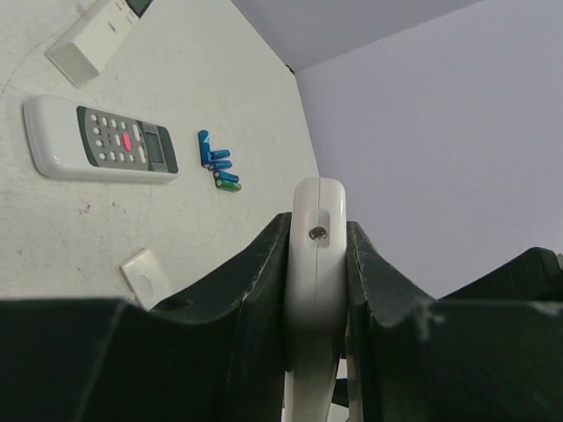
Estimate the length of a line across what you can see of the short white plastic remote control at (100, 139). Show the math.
Physical size ≈ 5.4 cm
Edges: (98, 181), (102, 109)
Apparent size = √((102 - 98)² + (181 - 109)²) = 72 px
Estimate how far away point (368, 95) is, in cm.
95.7
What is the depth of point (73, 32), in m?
0.294
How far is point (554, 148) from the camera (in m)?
0.811
